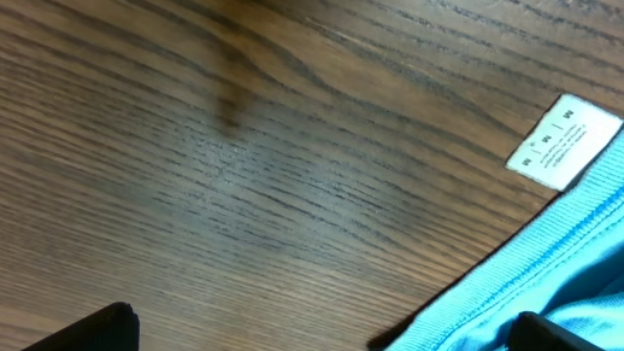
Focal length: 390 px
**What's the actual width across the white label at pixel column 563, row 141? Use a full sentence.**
The width of the white label at pixel column 563, row 141 is 27 millimetres.

